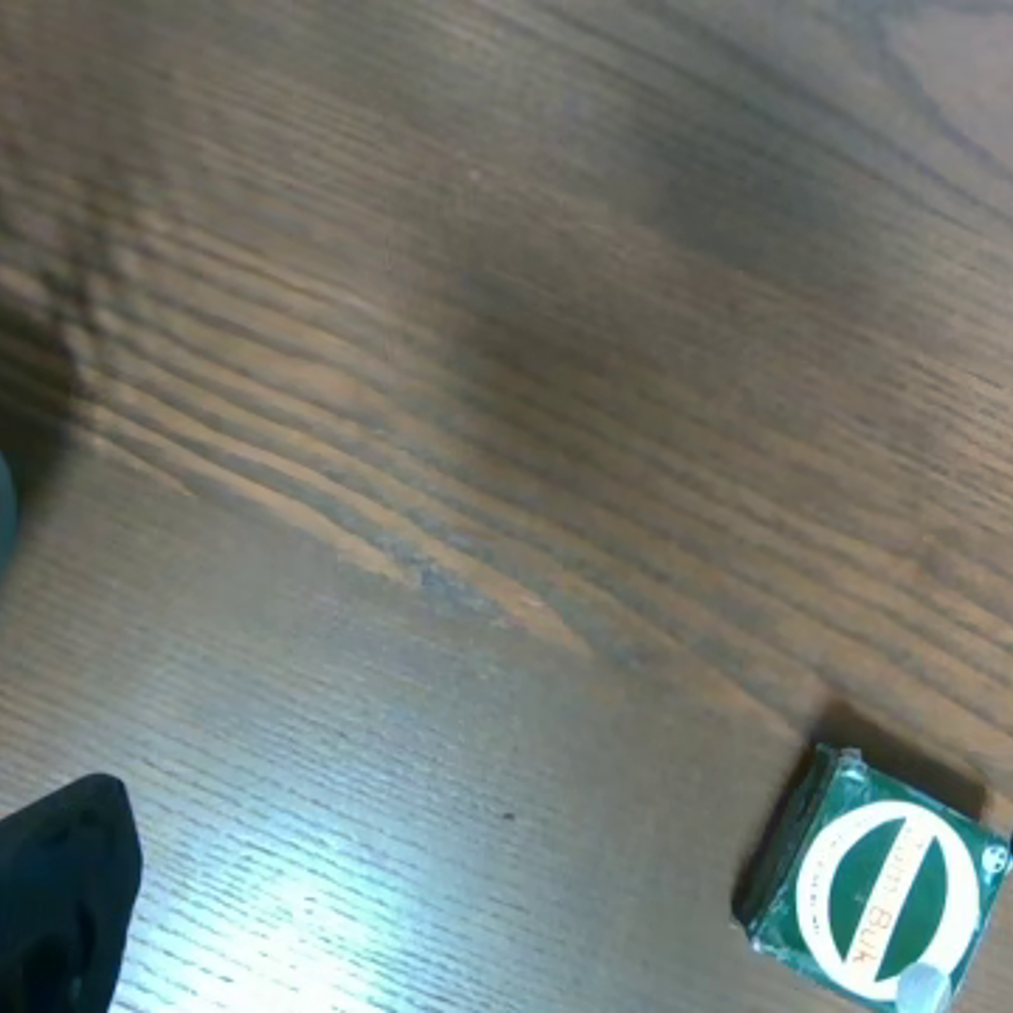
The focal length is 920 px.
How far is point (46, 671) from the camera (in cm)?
27.7
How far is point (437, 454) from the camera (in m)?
0.298
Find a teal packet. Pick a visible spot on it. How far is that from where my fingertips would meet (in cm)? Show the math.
Where the fingertips would meet: at (561, 831), depth ≈ 9.5 cm
Teal packet: at (865, 901), depth ≈ 26.6 cm
Forward = object depth - fingertip depth = 26.6 - 9.5 = 17.1 cm
Right of the fingertips ≈ 8.7 cm
Down from the fingertips ≈ 8.2 cm
Total distance = √(forward² + right² + down²) = √(17.1² + 8.7² + 8.2²) = 20.9 cm
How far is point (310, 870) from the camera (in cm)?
27.6
